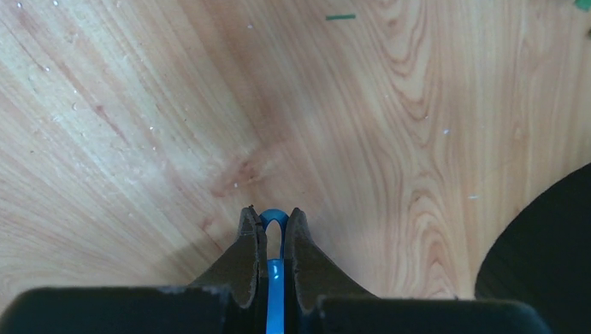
Input: How far back from the lens is pixel 552,203?
Output: 26.3 cm
Input: How far back from the lens is pixel 578,138?
Output: 25.1 cm
Input: How far back from the lens is pixel 2,222?
Output: 15.3 cm
Input: How far back from the lens is pixel 441,55?
Output: 18.2 cm
